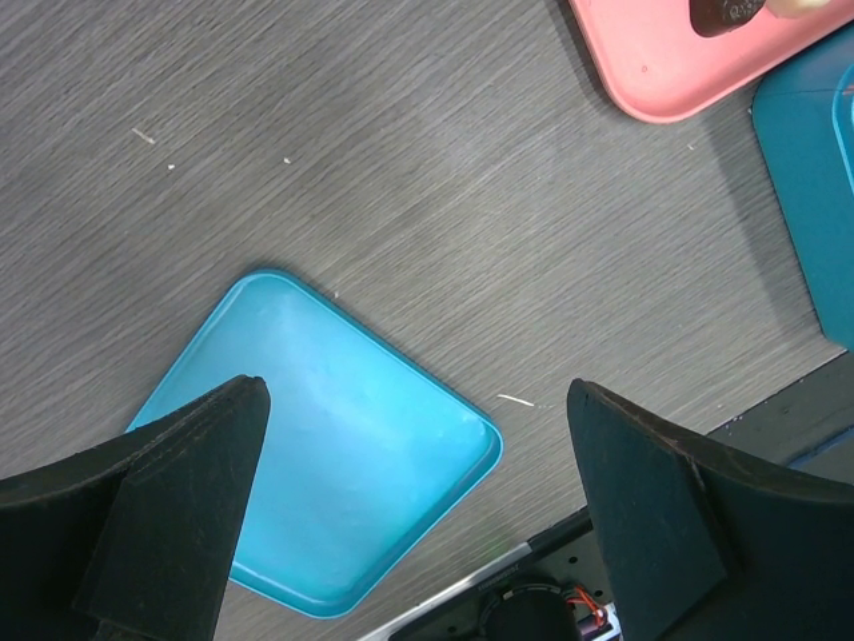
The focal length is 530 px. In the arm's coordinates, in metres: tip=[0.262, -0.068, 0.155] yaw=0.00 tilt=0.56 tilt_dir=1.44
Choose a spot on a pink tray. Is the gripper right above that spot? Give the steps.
Pink tray: pixel (662, 72)
Where the gripper would land: (397, 274)
Offset right in the image ≈ 0.132 m
Offset up in the image ≈ 0.101 m
Image right, in the arm's axes = (cos(yaw), sin(yaw)) = (cos(0.00), sin(0.00)) = (1.000, 0.000)
Image up, in the arm's axes = (-sin(yaw), cos(yaw)) = (0.000, 1.000)
Move = offset right × image right + offset up × image up = 0.132 × (1.000, 0.000) + 0.101 × (0.000, 1.000) = (0.132, 0.101) m
Target = tip + move = (0.262, -0.068) + (0.132, 0.101) = (0.394, 0.033) m
Length of the move = √(0.132² + 0.101²) = 0.166 m
Lined up (within 0.02 m)? 0.166 ≥ 0.02, so no
